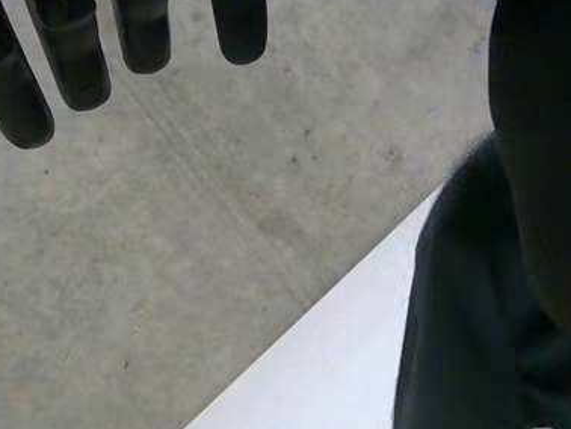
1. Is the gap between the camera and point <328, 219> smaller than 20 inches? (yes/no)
No.
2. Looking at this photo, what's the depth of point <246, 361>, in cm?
Approx. 69.6 centimeters.
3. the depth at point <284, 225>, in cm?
Approx. 72.5 centimeters.
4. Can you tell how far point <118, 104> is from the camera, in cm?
Approx. 66.2 centimeters.
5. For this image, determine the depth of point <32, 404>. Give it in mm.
Approx. 608 millimeters.
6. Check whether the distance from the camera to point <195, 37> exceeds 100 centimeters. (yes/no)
No.
